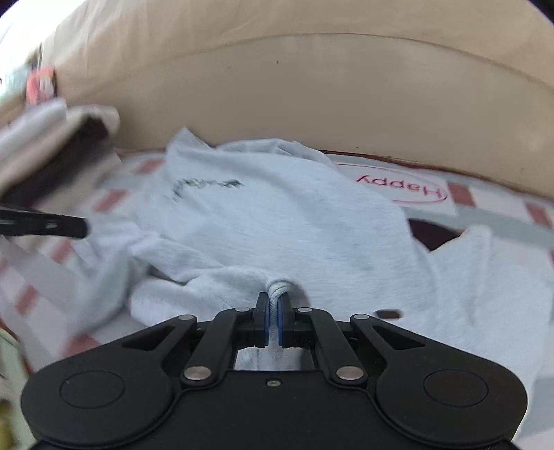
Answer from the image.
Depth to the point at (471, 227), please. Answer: 0.272 meters
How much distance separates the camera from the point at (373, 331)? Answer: 0.074 meters
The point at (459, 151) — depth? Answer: 0.342 meters
